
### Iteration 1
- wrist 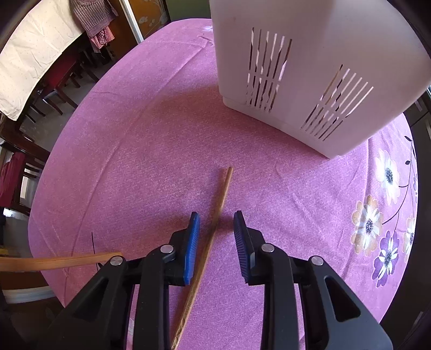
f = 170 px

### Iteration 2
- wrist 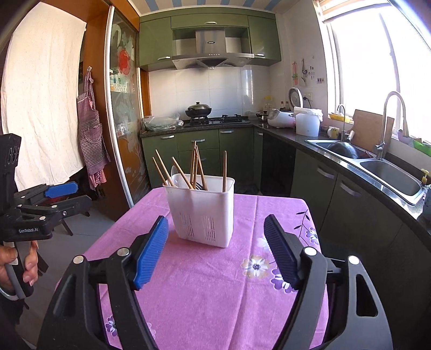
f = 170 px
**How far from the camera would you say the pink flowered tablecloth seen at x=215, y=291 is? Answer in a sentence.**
Relative to the camera, the pink flowered tablecloth seen at x=215, y=291 sits at a depth of 26.2cm.

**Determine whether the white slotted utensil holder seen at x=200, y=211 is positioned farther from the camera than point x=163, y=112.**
no

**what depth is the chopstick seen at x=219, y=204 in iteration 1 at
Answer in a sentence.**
The camera sees the chopstick seen at x=219, y=204 in iteration 1 at a depth of 13.2cm.

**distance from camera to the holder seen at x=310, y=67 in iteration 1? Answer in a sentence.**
The holder seen at x=310, y=67 in iteration 1 appears at a camera distance of 6.7cm.

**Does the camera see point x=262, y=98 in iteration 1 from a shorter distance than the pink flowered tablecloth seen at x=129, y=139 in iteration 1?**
yes

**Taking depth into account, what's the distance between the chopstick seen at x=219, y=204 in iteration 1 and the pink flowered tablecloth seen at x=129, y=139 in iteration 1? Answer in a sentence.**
Between the chopstick seen at x=219, y=204 in iteration 1 and the pink flowered tablecloth seen at x=129, y=139 in iteration 1, the distance is 11.6cm.

